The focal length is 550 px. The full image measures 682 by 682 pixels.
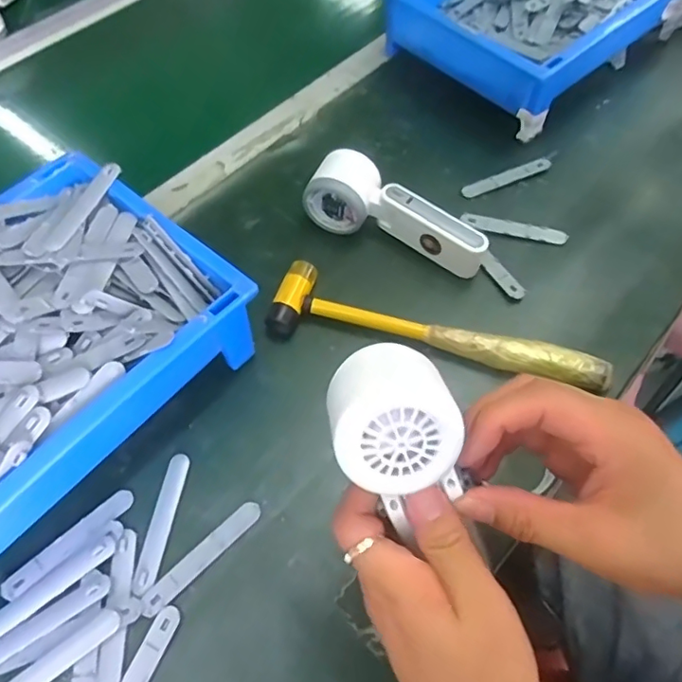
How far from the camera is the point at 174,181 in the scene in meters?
0.539

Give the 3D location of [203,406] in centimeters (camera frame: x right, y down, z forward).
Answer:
(-10.7, 5.1, 43.0)

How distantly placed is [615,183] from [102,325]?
0.494 metres

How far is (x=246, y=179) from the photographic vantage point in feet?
1.808

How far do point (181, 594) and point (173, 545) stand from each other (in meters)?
0.033

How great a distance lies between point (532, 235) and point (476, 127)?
151 millimetres

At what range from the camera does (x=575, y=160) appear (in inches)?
21.99

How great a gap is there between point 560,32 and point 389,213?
11.53 inches

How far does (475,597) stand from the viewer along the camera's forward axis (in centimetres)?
24.8

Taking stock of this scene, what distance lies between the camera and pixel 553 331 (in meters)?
0.459

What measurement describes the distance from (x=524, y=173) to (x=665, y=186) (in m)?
0.142

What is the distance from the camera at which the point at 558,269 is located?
48.8 centimetres

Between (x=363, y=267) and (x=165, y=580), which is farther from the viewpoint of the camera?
(x=363, y=267)

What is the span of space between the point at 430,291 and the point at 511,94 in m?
0.217

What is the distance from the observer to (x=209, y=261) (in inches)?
15.51

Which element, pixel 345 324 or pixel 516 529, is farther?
pixel 345 324

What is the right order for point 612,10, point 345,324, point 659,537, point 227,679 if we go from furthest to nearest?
point 612,10 → point 345,324 → point 227,679 → point 659,537

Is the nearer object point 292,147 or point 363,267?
point 363,267

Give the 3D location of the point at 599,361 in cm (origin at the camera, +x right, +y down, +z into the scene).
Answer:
(19.6, 1.5, 42.0)

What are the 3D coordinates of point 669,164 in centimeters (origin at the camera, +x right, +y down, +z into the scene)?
(33.3, -17.9, 56.2)

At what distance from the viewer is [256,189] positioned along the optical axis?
0.547 metres

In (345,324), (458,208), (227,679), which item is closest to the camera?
(227,679)

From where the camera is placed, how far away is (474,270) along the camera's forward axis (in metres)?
0.489
